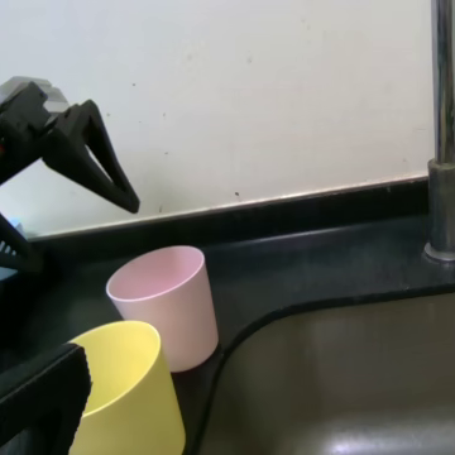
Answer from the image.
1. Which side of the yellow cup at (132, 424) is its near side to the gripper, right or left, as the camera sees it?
right
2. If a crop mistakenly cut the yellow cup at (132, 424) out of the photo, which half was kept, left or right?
right
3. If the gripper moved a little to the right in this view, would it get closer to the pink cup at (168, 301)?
no
